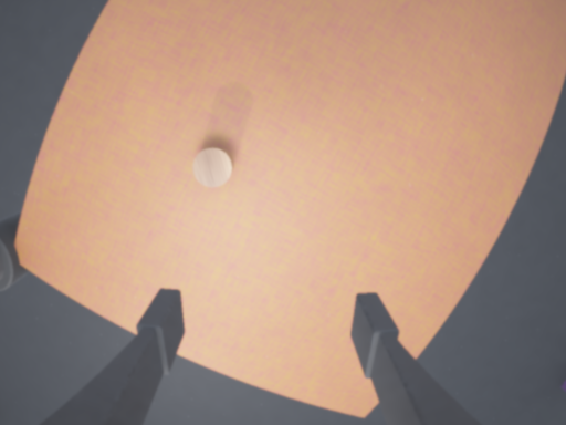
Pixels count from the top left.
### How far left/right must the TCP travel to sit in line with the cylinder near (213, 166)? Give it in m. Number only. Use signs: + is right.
-0.054

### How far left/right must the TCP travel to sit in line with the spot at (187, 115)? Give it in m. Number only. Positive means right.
-0.086

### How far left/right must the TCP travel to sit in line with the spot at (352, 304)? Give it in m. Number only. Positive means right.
0.099

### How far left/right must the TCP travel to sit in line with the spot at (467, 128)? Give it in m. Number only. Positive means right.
0.236

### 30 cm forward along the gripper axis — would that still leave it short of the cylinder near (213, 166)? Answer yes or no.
no

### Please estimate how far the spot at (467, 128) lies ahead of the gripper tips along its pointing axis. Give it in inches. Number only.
9.9

